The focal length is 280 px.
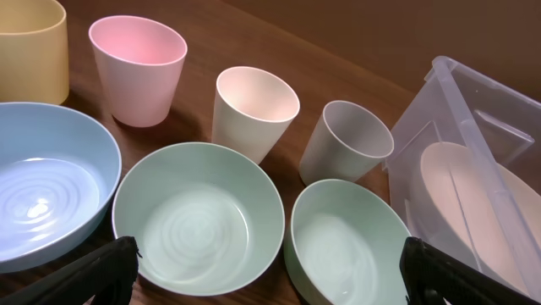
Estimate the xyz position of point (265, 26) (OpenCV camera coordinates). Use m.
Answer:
(-0.011, -0.253, 0.549)

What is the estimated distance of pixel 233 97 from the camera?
0.897 ft

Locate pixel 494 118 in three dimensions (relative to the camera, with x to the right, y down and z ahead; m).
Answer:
(0.296, -0.046, 0.359)

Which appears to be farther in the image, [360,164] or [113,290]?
[360,164]

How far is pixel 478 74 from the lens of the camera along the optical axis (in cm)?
33.3

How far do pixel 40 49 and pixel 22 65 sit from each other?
1.9 centimetres

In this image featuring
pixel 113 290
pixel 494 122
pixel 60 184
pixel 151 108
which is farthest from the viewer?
pixel 494 122

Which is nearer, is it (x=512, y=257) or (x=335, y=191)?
(x=512, y=257)

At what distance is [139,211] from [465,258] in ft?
0.81

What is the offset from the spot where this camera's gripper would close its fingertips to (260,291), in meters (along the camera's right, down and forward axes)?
(-0.007, 0.075, 0.120)

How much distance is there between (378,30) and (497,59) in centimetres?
23.0

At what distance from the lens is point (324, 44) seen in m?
0.57

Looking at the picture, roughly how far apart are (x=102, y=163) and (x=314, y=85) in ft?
1.11

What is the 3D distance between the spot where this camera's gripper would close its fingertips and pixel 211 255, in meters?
0.14

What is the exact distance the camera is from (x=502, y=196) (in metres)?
0.18

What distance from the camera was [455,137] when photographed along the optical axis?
250 mm

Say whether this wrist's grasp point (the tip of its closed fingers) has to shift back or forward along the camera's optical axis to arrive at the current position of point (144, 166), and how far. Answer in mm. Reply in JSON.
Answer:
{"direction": "forward", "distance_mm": 106}

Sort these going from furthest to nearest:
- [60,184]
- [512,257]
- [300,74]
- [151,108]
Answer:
[300,74] → [151,108] → [60,184] → [512,257]

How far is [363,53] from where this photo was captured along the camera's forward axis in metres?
0.56

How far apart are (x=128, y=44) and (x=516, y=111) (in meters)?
0.47

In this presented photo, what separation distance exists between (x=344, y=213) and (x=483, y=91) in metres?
0.24

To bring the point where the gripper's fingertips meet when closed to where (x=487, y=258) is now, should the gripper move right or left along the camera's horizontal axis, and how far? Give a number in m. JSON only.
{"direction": "right", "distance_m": 0.149}

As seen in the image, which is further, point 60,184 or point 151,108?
point 151,108

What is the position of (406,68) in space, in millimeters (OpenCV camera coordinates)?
(278, -175, 562)

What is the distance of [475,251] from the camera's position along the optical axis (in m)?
0.19

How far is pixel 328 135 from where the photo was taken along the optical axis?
24.5 cm

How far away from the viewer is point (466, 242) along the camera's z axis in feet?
0.68
